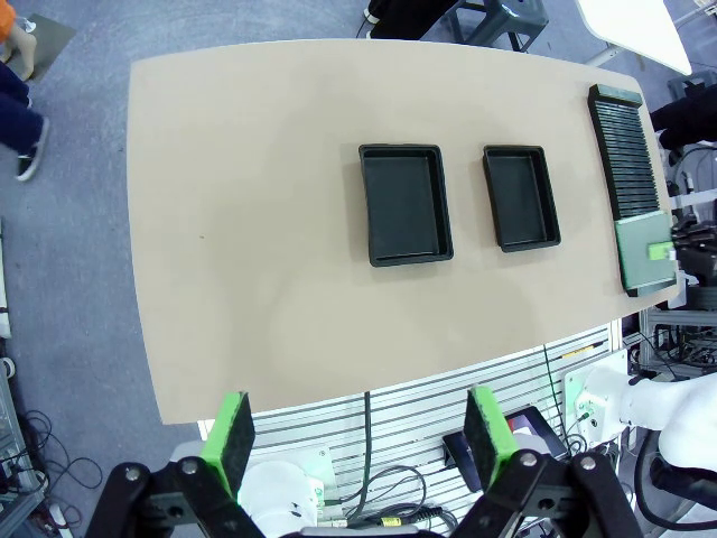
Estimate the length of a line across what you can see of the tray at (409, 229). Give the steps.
True size ≈ 12.8 cm
Edges: (367, 206), (445, 198)
Apparent size = sqrt((445 - 367)^2 + (206 - 198)^2) = 78 px
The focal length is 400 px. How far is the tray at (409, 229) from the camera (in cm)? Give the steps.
Depth = focal length * true size / apparent size = 400 * 12.8 / 78 = 65.6 cm
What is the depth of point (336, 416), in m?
0.742
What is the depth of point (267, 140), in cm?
59.5
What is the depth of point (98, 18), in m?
1.253
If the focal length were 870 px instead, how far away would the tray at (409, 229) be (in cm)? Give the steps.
Depth = focal length * true size / apparent size = 870 * 12.8 / 78 = 142.8 cm
